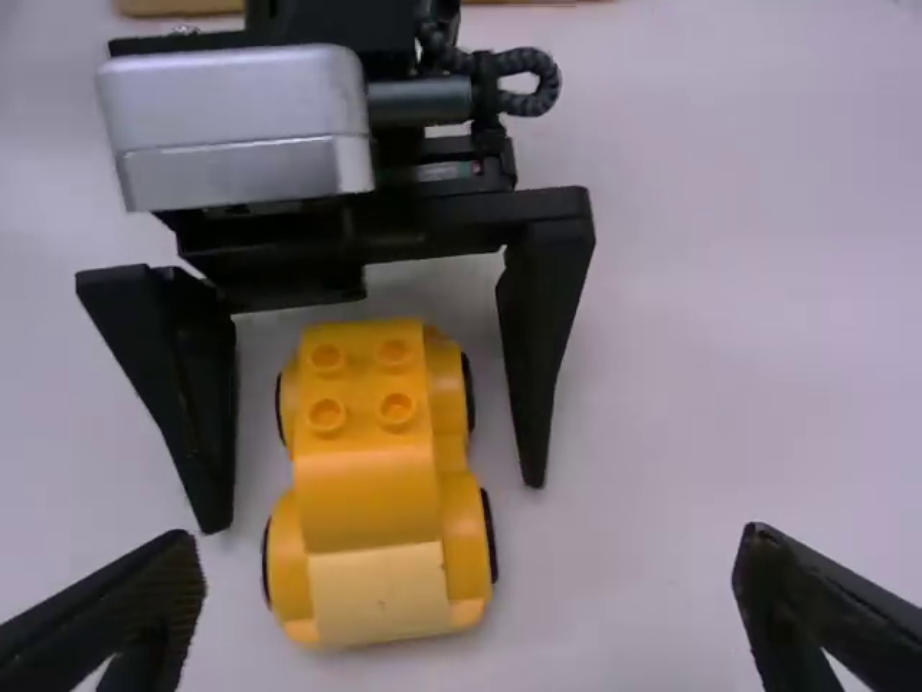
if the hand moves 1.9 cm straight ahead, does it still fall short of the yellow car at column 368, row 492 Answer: yes
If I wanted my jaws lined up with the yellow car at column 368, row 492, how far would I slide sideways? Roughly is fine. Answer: left by 2 cm
